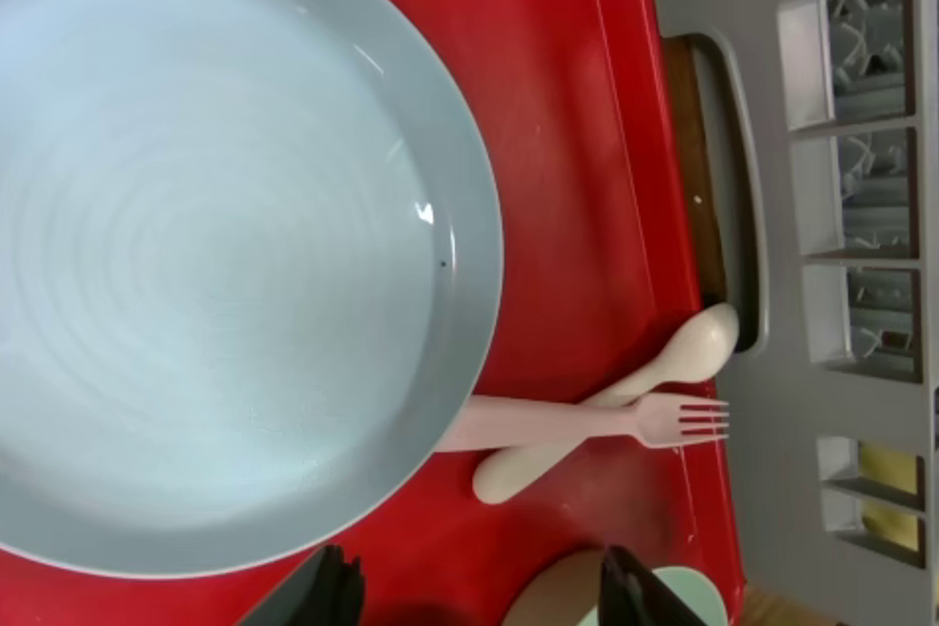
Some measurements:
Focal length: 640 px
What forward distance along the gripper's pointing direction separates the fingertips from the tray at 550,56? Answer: 200 mm
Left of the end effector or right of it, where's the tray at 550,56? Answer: right
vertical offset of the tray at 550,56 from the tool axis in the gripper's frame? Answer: up by 66 mm
